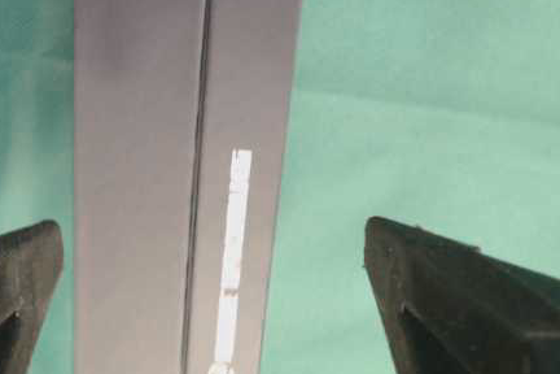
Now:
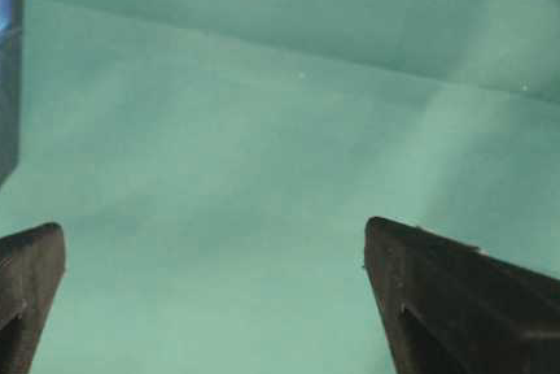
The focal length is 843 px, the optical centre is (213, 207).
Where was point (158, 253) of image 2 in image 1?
hidden
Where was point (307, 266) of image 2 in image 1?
out of view
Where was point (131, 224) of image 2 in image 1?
hidden
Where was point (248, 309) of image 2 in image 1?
out of view
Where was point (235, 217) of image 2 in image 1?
hidden
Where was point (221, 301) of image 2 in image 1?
out of view
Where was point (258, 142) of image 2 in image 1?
[548, 238]
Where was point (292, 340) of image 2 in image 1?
out of view
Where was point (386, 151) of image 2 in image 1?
out of view
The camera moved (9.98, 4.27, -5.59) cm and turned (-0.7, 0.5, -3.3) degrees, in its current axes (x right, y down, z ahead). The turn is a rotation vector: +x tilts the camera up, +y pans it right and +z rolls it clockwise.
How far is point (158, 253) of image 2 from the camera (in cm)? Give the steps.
Match in image 1: hidden, so can't triangulate
Depth by eye ≈ 39.1 cm
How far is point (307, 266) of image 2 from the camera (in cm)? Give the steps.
Match in image 1: out of view, so can't triangulate
Depth by eye ≈ 38.8 cm
